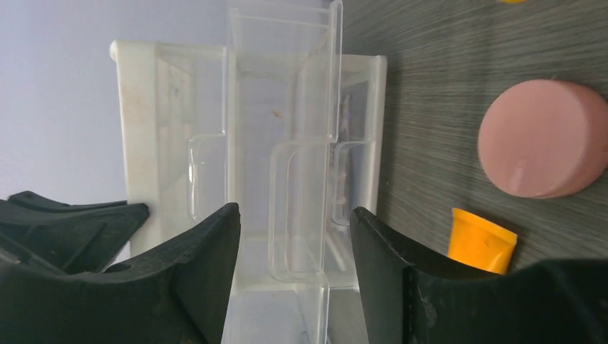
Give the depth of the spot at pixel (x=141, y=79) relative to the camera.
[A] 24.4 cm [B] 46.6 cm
A
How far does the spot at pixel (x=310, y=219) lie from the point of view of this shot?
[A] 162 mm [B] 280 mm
B
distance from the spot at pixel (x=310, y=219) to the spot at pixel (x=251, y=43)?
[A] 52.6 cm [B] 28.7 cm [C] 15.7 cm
C
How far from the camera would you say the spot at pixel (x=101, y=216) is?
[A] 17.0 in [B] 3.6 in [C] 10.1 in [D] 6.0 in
C
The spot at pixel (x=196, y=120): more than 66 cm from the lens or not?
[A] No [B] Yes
A
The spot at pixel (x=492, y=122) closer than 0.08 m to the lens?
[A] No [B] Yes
A
